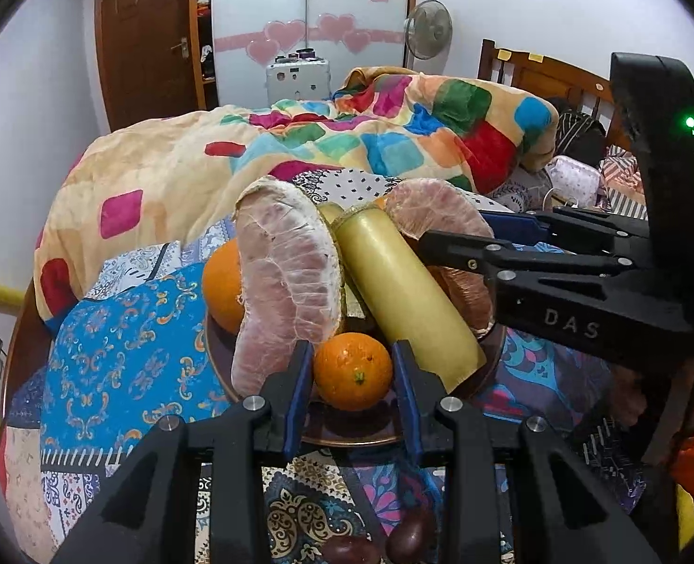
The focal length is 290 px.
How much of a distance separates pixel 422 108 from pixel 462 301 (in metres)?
0.683

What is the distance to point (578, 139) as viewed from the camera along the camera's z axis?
2.224 ft

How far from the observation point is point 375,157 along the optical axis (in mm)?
495

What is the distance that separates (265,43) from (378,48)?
786 millimetres

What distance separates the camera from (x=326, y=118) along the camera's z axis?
0.779 m

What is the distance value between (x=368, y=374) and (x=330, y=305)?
0.037 m

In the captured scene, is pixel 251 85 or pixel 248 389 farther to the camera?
pixel 251 85

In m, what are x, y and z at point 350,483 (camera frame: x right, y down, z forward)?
(0.001, 0.099, 0.117)

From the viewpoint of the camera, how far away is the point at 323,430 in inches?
4.80

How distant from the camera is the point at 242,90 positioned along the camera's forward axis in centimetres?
147.7

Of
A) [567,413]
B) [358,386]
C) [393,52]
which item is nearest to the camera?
[358,386]

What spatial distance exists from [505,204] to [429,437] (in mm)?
661

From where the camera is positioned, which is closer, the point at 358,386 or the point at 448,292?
the point at 358,386

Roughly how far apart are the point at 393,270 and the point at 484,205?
207 millimetres

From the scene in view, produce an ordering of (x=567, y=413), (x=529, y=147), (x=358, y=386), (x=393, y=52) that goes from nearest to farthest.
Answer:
(x=358, y=386)
(x=567, y=413)
(x=529, y=147)
(x=393, y=52)

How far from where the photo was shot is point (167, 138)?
0.544 meters

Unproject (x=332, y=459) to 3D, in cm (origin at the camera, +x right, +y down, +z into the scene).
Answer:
(-0.8, 9.0, 12.7)

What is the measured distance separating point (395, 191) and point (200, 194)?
354mm

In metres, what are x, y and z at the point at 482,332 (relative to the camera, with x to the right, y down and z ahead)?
(0.076, 0.029, 0.149)

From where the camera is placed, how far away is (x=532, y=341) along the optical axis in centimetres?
17.1

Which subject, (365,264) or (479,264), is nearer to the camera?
(479,264)

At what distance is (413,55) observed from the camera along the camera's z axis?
1.290 meters

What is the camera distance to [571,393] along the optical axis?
0.451ft
